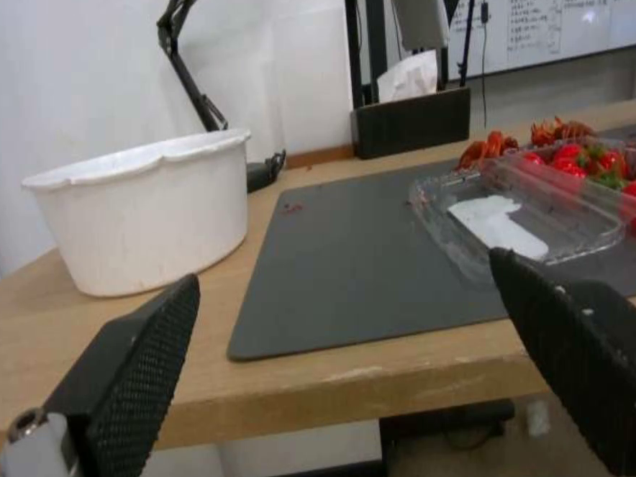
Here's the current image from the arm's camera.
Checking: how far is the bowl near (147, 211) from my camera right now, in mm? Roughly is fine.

around 302 mm

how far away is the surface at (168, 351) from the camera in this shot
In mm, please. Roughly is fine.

around 99 mm

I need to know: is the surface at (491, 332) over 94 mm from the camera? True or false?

true

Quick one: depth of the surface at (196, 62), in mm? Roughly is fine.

around 770 mm

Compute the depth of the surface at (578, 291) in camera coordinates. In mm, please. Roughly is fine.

around 87 mm

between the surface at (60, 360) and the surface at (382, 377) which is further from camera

the surface at (60, 360)

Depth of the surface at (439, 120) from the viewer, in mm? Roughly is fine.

around 707 mm

